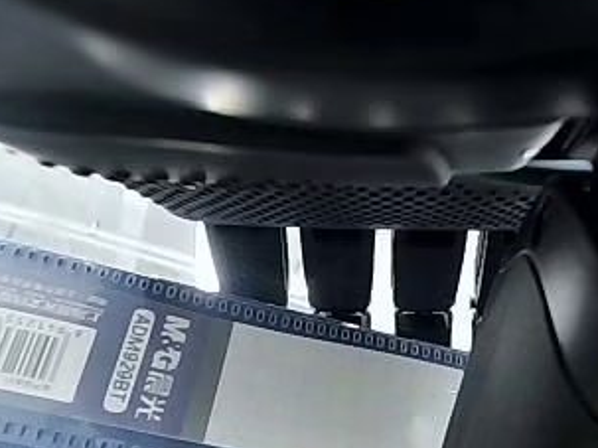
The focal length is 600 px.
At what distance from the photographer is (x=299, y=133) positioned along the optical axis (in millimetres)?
64

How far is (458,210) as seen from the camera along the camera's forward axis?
0.085 meters

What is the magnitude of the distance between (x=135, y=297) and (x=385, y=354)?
0.050 metres

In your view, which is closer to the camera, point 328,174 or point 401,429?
point 328,174

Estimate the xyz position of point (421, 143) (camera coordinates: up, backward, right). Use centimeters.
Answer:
(0.8, -6.1, 1.2)

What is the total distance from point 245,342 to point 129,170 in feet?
0.168

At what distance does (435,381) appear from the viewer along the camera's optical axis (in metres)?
0.118

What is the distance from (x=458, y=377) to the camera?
0.120m

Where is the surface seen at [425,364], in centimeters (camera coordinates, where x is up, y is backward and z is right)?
(-2.9, -12.0, 2.6)

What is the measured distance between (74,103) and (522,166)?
47 millimetres

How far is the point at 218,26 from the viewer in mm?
58

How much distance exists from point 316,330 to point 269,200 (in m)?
0.039

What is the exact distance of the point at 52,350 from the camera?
11.4 cm

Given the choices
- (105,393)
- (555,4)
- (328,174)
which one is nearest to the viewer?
(555,4)

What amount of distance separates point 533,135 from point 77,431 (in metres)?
0.091

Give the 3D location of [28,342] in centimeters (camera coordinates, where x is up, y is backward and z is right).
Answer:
(-2.2, -11.4, -4.7)

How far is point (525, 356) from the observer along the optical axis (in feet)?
0.186

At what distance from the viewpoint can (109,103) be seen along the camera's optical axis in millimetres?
67

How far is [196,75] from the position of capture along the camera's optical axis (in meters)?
0.062

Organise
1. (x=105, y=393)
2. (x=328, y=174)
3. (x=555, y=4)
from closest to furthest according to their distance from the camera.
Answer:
1. (x=555, y=4)
2. (x=328, y=174)
3. (x=105, y=393)

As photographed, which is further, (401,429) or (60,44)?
(401,429)

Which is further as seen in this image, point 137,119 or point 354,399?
point 354,399

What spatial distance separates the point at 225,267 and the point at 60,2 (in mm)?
70
